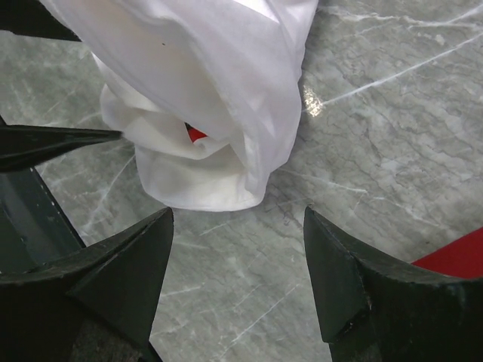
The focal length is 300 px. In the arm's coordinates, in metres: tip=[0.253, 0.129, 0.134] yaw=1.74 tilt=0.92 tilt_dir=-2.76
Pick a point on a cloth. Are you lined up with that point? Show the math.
Cloth: at (213, 65)
Going straight down, the gripper lands at: (280, 202)
Error right in the picture ≈ -0.005 m
Error up in the picture ≈ 0.070 m
Picture right, in the arm's axes = (cos(yaw), sin(yaw)) = (cos(1.74), sin(1.74)) = (-0.168, 0.986)
Picture up, in the arm's axes = (-sin(yaw), cos(yaw)) = (-0.986, -0.168)
Move = error right * picture right + error up * picture up = -0.005 * (-0.168, 0.986) + 0.070 * (-0.986, -0.168) = (-0.068, -0.017) m
Goal = tip + move = (0.253, 0.129) + (-0.068, -0.017) = (0.185, 0.112) m
Length of the move = sqrt((-0.068)^2 + (-0.017)^2) = 0.070 m
Lined up (within 0.02 m)? 0.070 >= 0.02, so no
